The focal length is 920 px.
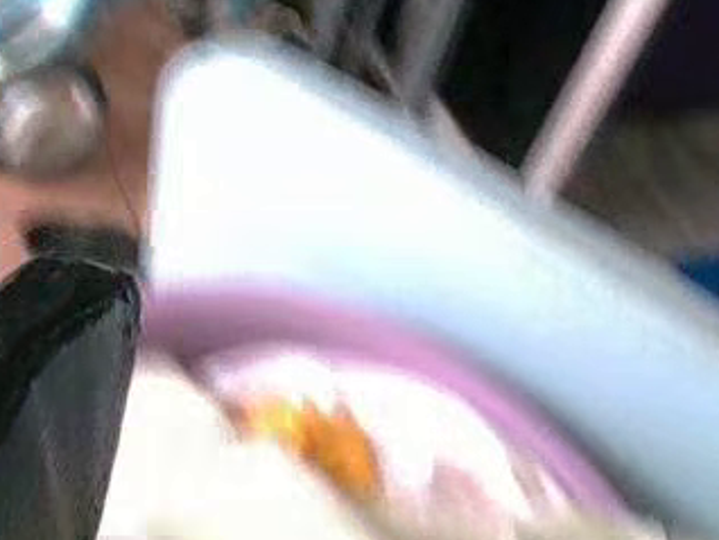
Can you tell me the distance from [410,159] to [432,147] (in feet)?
0.04

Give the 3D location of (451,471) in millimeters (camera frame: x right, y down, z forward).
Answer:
(32, 70, 323)

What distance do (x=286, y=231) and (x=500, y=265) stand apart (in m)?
0.09

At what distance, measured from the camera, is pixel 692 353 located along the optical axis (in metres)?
0.33

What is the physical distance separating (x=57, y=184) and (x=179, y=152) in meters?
0.79

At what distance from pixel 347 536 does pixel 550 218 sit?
175 mm

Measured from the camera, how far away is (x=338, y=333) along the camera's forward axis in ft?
1.14

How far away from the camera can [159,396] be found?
0.992ft

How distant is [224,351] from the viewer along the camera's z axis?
13.46 inches

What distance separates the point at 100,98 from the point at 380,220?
826 mm

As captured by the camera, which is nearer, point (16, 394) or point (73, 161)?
point (16, 394)

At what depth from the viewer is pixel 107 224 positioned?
106.6 cm

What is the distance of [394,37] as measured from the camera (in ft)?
4.03

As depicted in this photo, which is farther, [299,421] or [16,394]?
[299,421]

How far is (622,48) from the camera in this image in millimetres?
1000

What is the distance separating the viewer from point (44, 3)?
3.701 feet

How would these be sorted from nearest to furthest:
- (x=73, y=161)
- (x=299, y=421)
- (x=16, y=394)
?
(x=16, y=394) → (x=299, y=421) → (x=73, y=161)

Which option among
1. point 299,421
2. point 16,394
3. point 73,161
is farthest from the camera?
point 73,161

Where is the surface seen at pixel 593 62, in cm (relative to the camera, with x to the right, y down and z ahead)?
(26.8, -23.8, 103.4)

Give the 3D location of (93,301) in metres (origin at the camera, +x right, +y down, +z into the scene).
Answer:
(-0.025, 0.003, 0.086)

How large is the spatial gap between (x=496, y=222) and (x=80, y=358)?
10.71 inches

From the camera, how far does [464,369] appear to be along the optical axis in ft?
1.15

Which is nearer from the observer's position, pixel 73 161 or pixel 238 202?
pixel 238 202
